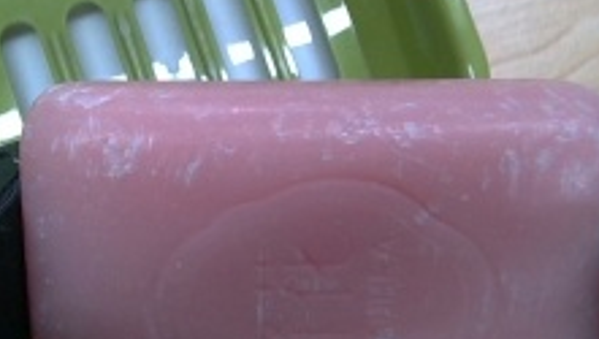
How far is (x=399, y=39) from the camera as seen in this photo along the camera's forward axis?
0.148 metres

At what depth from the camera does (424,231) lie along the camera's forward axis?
0.241 feet

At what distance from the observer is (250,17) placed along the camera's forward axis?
0.496 feet

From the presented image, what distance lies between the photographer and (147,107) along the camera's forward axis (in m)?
0.069

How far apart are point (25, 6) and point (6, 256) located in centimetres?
9.1

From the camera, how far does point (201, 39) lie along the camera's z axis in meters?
0.149

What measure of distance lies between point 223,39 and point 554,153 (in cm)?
9.7

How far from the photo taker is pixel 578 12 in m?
0.175

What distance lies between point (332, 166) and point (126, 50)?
0.307 ft

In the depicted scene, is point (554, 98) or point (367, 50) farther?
point (367, 50)

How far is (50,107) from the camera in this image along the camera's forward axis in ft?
0.229

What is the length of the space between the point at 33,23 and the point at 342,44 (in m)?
0.079

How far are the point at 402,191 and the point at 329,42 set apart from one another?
9.0 cm

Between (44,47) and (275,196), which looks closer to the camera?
(275,196)

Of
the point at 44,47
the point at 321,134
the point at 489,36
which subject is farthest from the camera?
the point at 489,36

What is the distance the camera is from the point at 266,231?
72mm

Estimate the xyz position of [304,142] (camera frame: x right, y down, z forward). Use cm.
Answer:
(0.0, -0.3, 7.0)

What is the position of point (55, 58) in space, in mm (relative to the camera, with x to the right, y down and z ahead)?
(-61, -28, 141)

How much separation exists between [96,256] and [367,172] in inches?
1.37

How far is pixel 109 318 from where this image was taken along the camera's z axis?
0.073 m

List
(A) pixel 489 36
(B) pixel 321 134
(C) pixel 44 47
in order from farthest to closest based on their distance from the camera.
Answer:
(A) pixel 489 36, (C) pixel 44 47, (B) pixel 321 134

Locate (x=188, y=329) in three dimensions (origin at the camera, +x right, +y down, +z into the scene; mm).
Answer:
(-14, 20, 74)

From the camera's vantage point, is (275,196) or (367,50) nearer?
(275,196)
